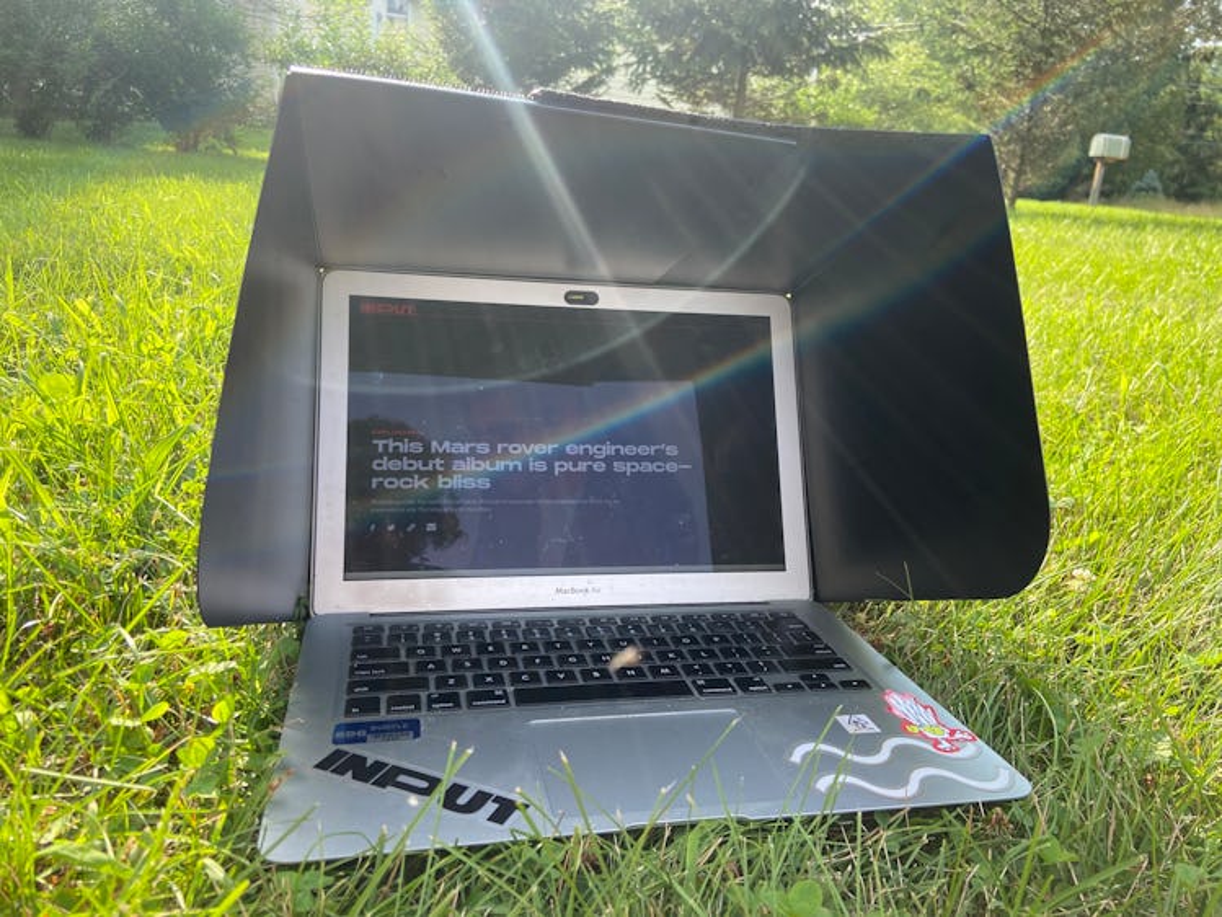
**Question:** Kindly provide the distance between the keyboard key at [601, 692] and the screen bezel at [540, 584]. In cm, please.
**Answer:** Approximately 10.7 centimetres.

**Question:** Checking: how far is the screen bezel at [540, 584] from my camera right now (cm)?
**Answer:** About 59.6 centimetres.

**Question:** From this vantage point, how far off is the keyboard key at [601, 692] (cm)?
**Answer:** I'd say 50.6 centimetres.

**Question:** What distance is there between the surface at [942, 474] and the laptop keyboard at [584, 660] (cm)?
**Answer:** It's about 25.4 centimetres.

